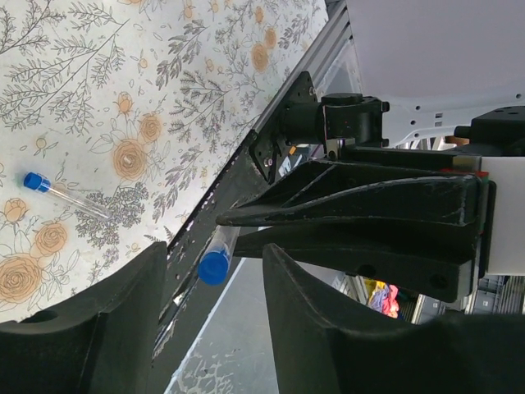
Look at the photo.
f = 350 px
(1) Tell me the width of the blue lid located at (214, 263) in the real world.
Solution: Approximately 0.013 meters.
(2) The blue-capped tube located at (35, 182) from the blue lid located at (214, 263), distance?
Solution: Approximately 0.196 meters.
